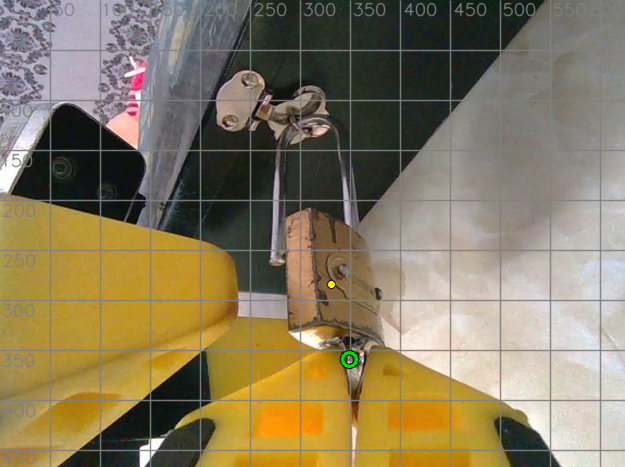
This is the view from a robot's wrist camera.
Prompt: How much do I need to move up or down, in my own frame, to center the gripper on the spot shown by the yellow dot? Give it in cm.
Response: The up/down offset of the spot shown by the yellow dot from the tool axis, in the end effector's frame, is 2.2 cm up.

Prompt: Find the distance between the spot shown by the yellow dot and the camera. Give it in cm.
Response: Judging by eye, the spot shown by the yellow dot is 8.6 cm from the camera.

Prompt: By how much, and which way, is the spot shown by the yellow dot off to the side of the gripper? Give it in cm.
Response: The side offset from the fingertips to the spot shown by the yellow dot works out to 0.4 cm to the left.

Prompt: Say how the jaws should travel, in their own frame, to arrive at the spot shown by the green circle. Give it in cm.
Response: In gripper coordinates, the offset from the fingertips to the spot shown by the green circle is 0.0 cm to the left, 0.9 cm up and 0.5 cm back.

